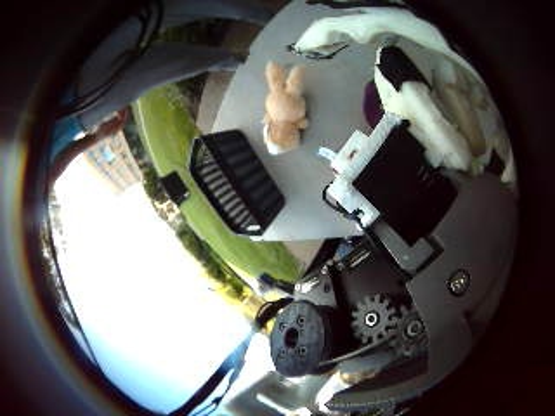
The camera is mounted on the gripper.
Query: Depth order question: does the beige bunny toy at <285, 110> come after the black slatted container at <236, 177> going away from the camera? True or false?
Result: false
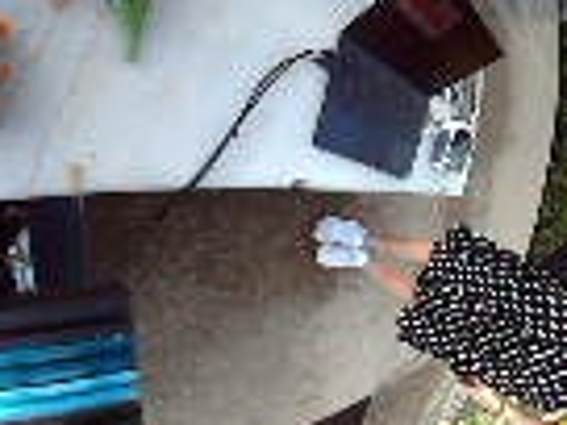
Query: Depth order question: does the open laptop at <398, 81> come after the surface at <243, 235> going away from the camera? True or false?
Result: false
